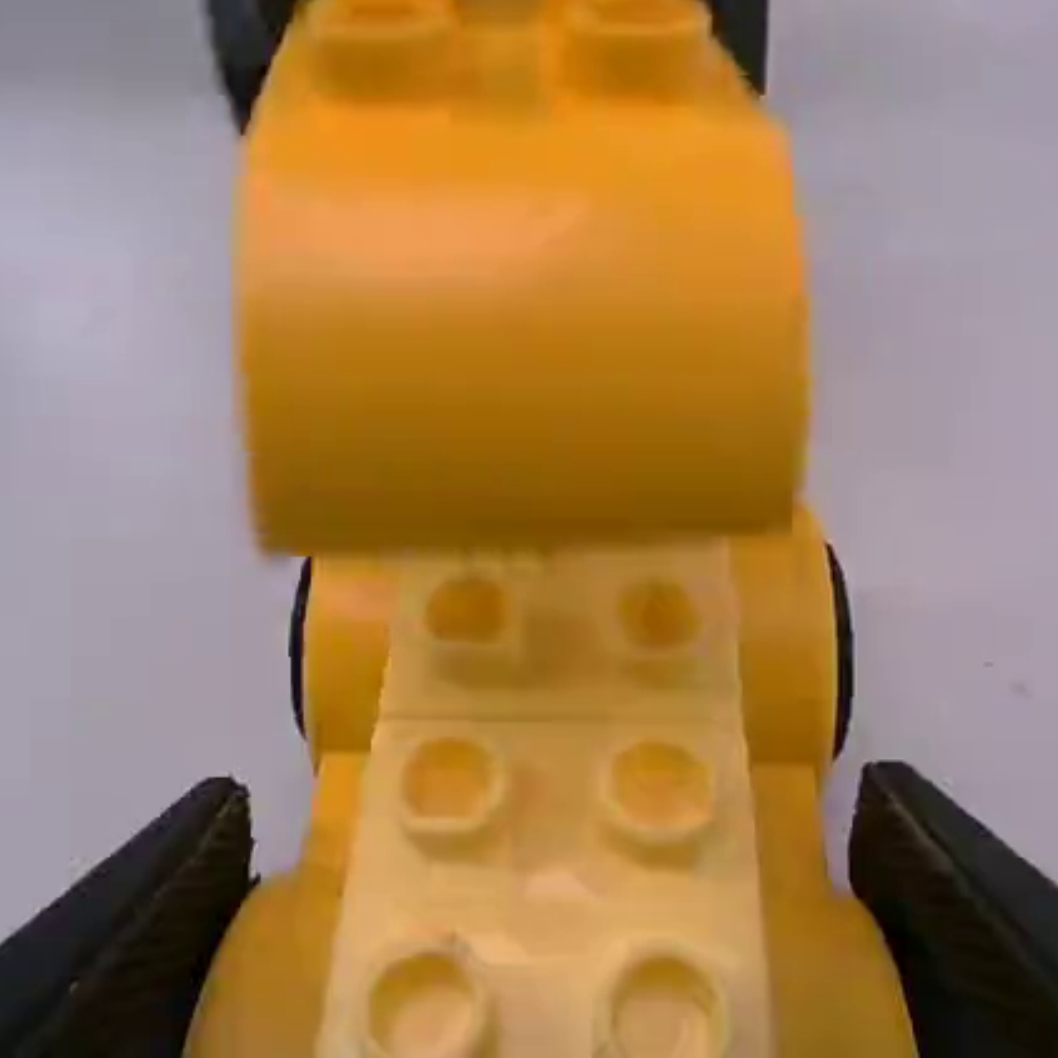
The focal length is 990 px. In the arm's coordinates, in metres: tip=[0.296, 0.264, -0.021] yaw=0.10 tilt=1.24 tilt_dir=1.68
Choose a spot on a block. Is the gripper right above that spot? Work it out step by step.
Block: pixel (555, 876)
Spot straight below the gripper: (561, 828)
Gap right in the picture ≈ 0.000 m
Gap up in the picture ≈ -0.012 m
Picture right, in the arm's axes = (cos(yaw), sin(yaw)) = (cos(0.10), sin(0.10)) = (0.995, 0.100)
Picture up, in the arm's axes = (-sin(yaw), cos(yaw)) = (-0.100, 0.995)
Move = gap right × picture right + gap up × picture up = 0.000 × (0.995, 0.100) + (-0.012) × (-0.100, 0.995) = (0.001, -0.012) m
Target = tip + move = (0.296, 0.264) + (0.001, -0.012) = (0.297, 0.252) m
Length of the move = √(0.001² + (-0.012)²) = 0.012 m
Lined up (within 0.02 m)? 0.012 < 0.02, so yes
